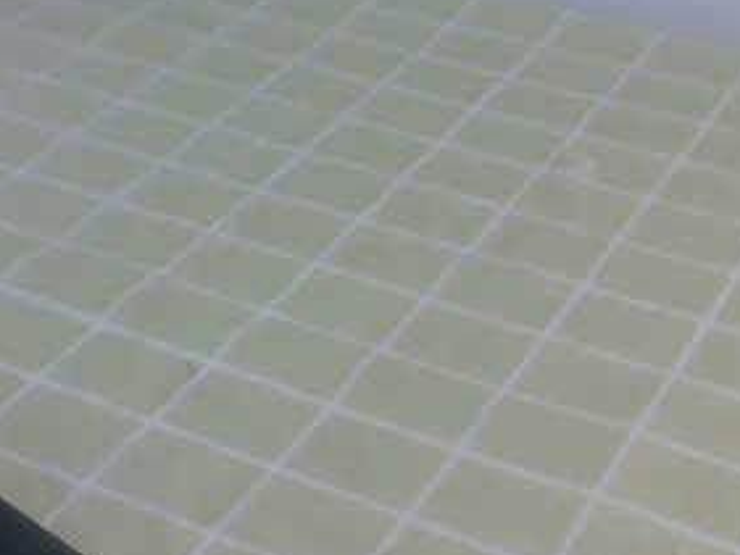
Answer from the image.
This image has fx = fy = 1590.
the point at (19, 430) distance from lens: 20.8 in
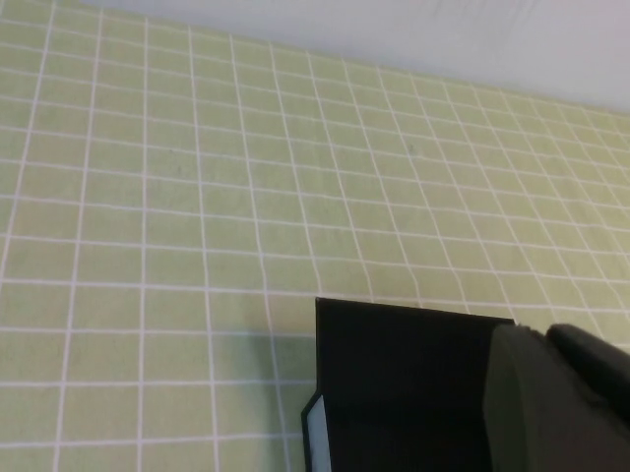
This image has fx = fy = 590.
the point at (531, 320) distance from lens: 21.6 in
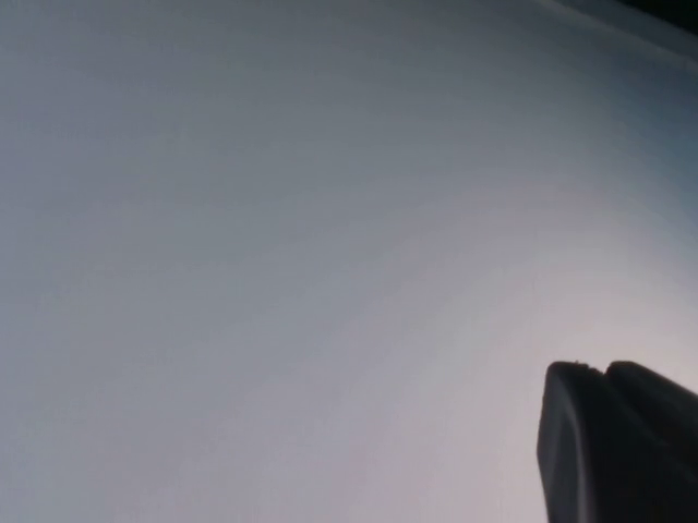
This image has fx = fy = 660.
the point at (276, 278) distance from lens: 10.7 in
